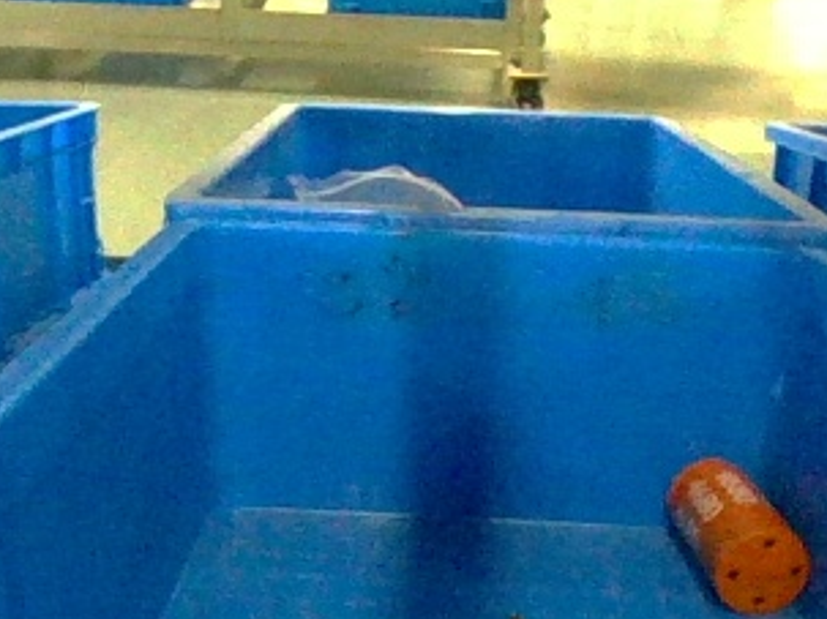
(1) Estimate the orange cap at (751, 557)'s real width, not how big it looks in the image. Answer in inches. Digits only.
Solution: 1.5
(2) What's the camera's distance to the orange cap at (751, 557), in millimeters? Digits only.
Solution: 492
